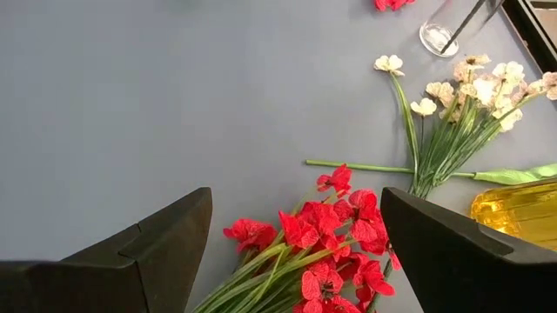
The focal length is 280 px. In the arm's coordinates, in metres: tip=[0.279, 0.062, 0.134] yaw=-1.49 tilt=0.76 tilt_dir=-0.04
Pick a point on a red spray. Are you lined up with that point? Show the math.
Red spray: pixel (335, 239)
Going straight down, the gripper lands at: (279, 228)
Gap right in the picture ≈ 0.036 m
Gap up in the picture ≈ -0.007 m
Picture right, in the arm's axes = (cos(yaw), sin(yaw)) = (cos(-1.49), sin(-1.49)) = (0.081, -0.997)
Picture up, in the arm's axes = (-sin(yaw), cos(yaw)) = (0.997, 0.081)
Move = gap right · picture right + gap up · picture up = 0.036 · (0.081, -0.997) + (-0.007) · (0.997, 0.081) = (-0.004, -0.036) m
Goal = tip + move = (0.279, 0.062) + (-0.004, -0.036) = (0.275, 0.026) m
Distance to move = √((-0.004)² + (-0.036)²) = 0.036 m
Lined up (within 0.02 m)? 0.036 ≥ 0.02, so no
